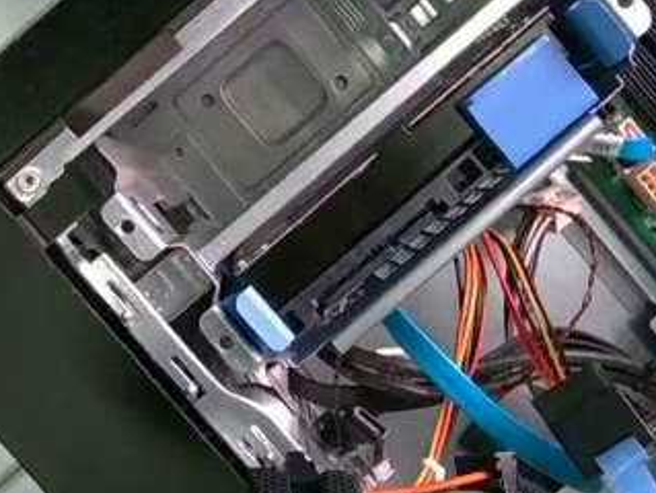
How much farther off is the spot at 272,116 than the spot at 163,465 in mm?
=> 163 mm
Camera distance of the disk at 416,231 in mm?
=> 200 mm
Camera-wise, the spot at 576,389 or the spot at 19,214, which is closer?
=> the spot at 576,389
